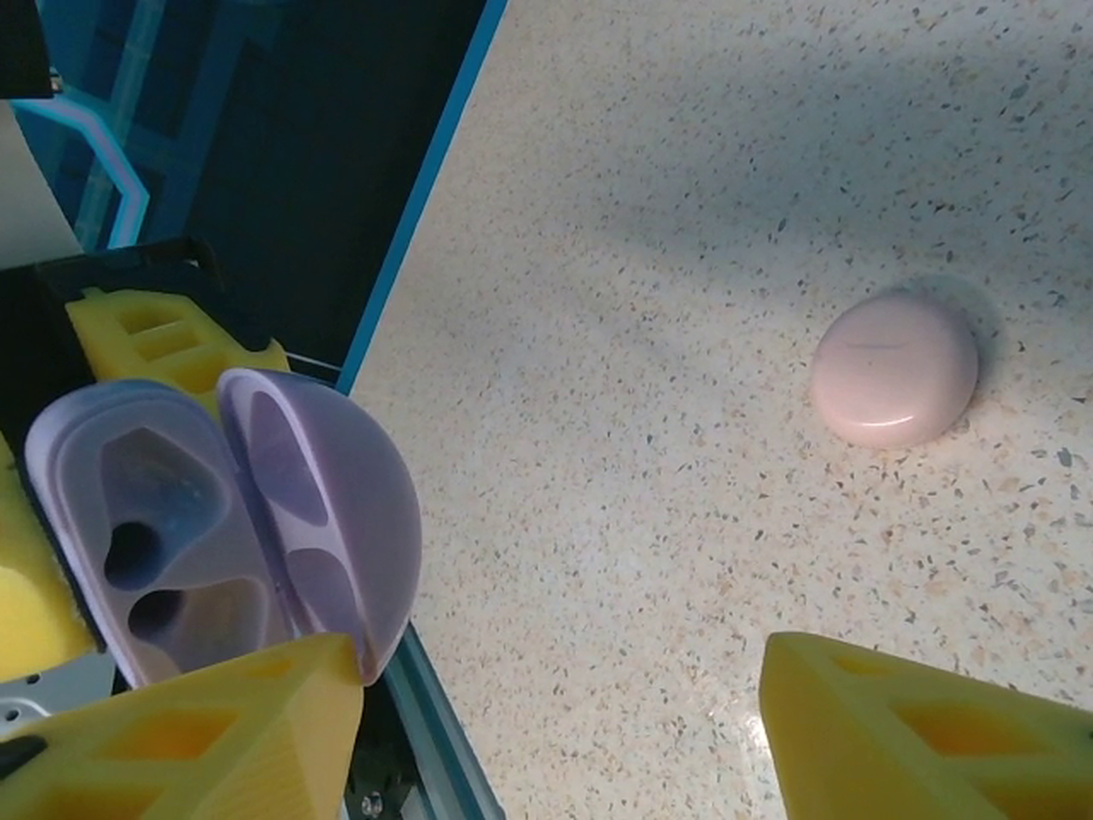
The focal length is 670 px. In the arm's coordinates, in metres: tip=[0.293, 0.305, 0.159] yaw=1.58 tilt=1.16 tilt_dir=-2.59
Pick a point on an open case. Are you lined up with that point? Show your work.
Open case: at (171, 530)
Where the gripper would land if lowered straight down: (984, 691)
Offset right in the image ~ -0.020 m
Offset up in the image ~ 0.015 m
Image right, in the arm's axes = (cos(yaw), sin(yaw)) = (cos(1.58), sin(1.58)) = (-0.009, 1.000)
Image up, in the arm's axes = (-sin(yaw), cos(yaw)) = (-1.000, -0.009)
Move = offset right * image right + offset up * image up = -0.020 * (-0.009, 1.000) + 0.015 * (-1.000, -0.009) = (-0.015, -0.020) m
Target = tip + move = (0.293, 0.305) + (-0.015, -0.020) = (0.278, 0.285) m
Length of the move = sqrt((-0.015)**2 + (-0.020)**2) = 0.025 m
Lined up (within 0.02 m)? 0.025 >= 0.02, so no
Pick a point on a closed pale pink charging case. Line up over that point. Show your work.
Closed pale pink charging case: at (894, 368)
Where the gripper would land if lowered straight down: (984, 691)
Offset right in the image ~ 0.006 m, after correcting for the viewing angle (in raw pixels, the point is left of the landing spot)
Offset up in the image ~ 0.089 m
Image right, in the arm's axes = (cos(yaw), sin(yaw)) = (cos(1.58), sin(1.58)) = (-0.009, 1.000)
Image up, in the arm's axes = (-sin(yaw), cos(yaw)) = (-1.000, -0.009)
Move = offset right * image right + offset up * image up = 0.006 * (-0.009, 1.000) + 0.089 * (-1.000, -0.009) = (-0.089, 0.005) m
Target = tip + move = (0.293, 0.305) + (-0.089, 0.005) = (0.204, 0.310) m
Length of the move = sqrt((-0.089)**2 + 0.005**2) = 0.089 m
Lined up to begin with (within 0.02 m)? 0.089 >= 0.02, so no
